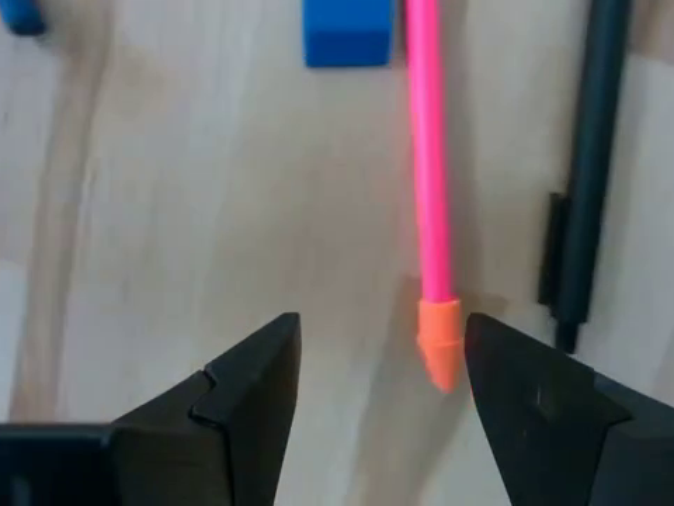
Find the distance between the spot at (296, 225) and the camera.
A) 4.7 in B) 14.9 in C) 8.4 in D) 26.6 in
A)
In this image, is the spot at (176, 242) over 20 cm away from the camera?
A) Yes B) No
B)
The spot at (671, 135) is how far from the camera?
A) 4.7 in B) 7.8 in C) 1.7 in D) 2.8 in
A)
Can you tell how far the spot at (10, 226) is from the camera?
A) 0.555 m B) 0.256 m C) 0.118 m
C)
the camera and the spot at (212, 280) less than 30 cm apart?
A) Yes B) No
A)
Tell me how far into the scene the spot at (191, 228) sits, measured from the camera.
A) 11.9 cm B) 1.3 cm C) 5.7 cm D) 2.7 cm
A)
